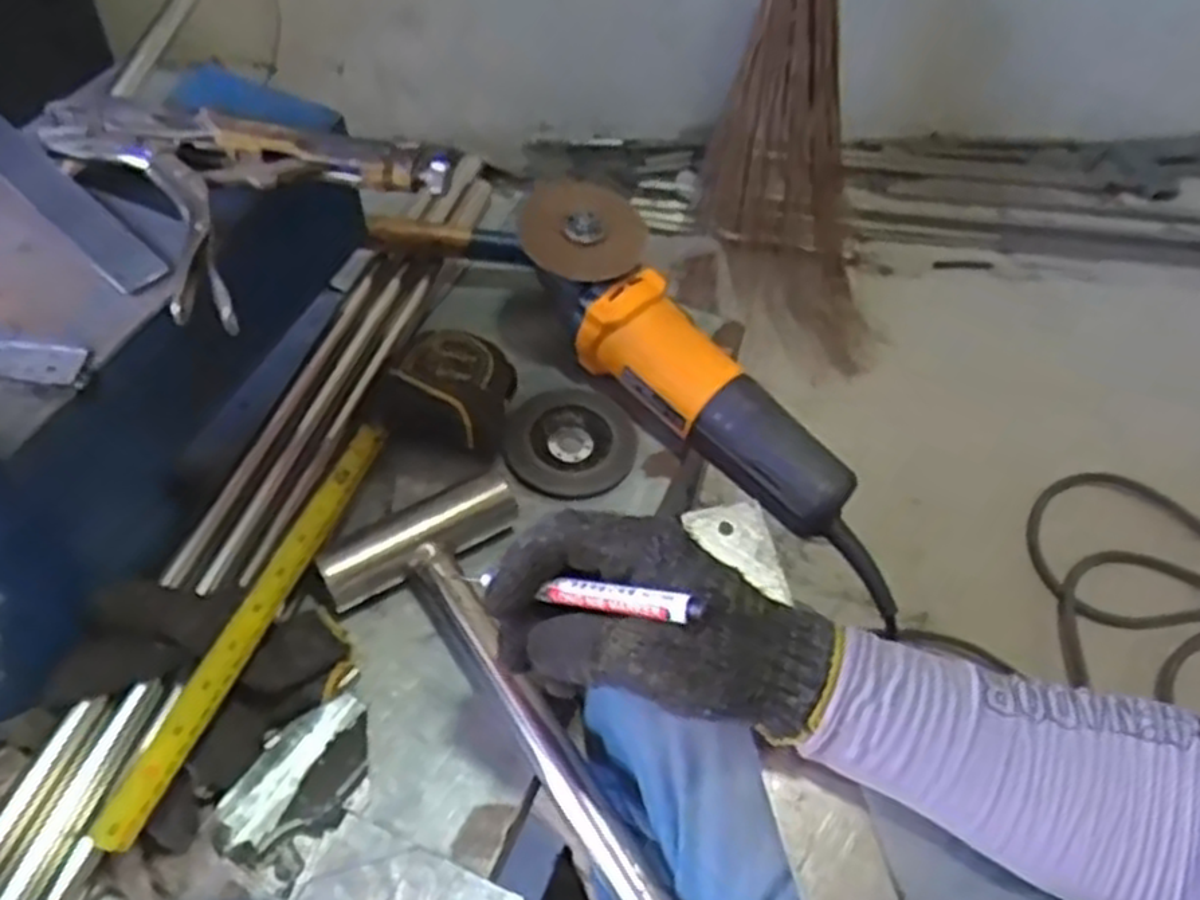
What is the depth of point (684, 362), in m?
0.61
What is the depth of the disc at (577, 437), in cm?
65.6
